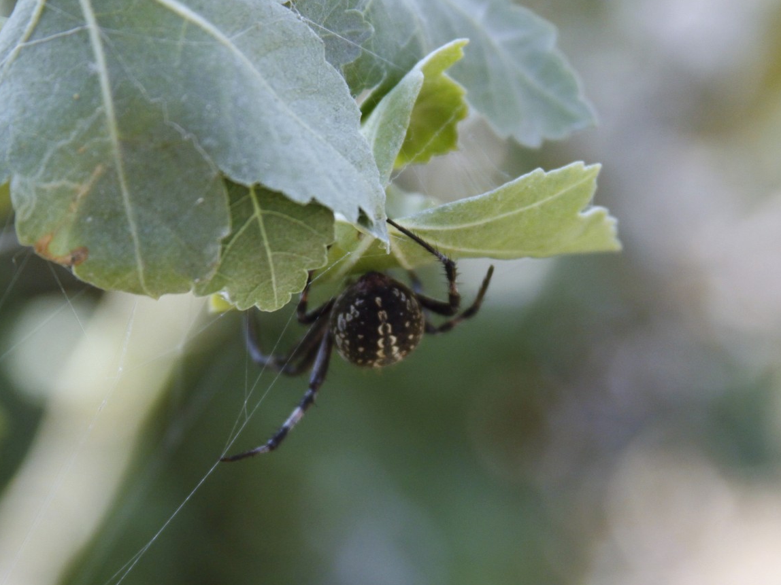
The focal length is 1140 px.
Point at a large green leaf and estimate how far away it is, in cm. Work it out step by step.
Pixel: (499, 223)
Endpoints: (331, 254), (606, 210)
Span in the image = sqrt((606 - 331)^2 + (254 - 210)^2) = 278 px
Real span: about 3.8 cm
Distance = focal length * real span / span in the image = 1140 * 3.8 / 278 = 15.6 cm
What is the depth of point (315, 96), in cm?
13.7
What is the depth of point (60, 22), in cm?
13.3
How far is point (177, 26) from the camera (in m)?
0.134
